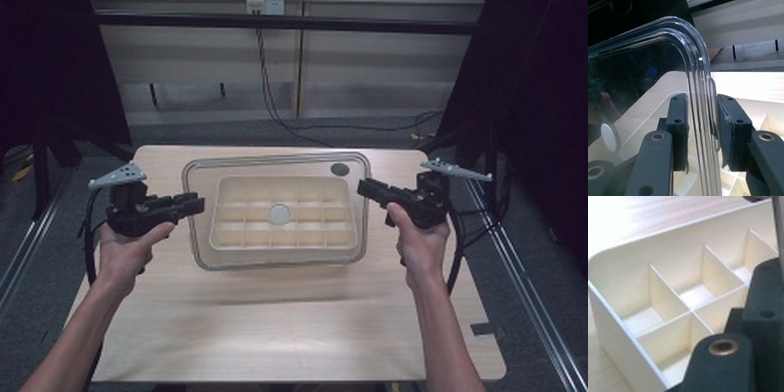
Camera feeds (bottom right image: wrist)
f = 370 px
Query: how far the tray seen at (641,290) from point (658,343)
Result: 6 centimetres
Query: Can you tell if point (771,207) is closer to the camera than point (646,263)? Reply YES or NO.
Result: NO
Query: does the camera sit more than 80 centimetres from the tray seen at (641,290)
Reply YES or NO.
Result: NO
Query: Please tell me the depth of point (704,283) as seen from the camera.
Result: 38 centimetres
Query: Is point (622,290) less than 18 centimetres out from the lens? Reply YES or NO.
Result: NO
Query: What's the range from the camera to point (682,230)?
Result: 33 centimetres
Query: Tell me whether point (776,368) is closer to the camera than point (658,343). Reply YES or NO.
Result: YES
